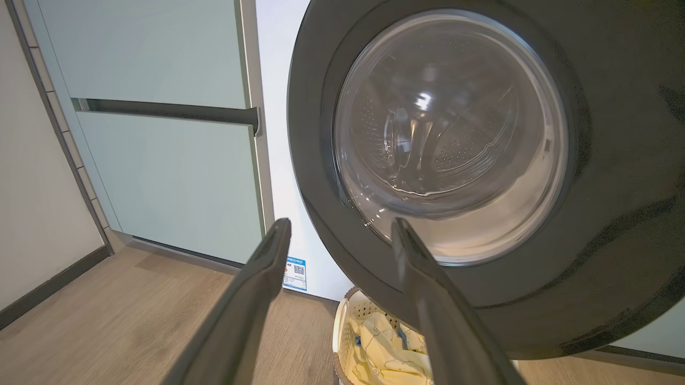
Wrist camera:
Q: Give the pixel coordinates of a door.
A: (449, 133)
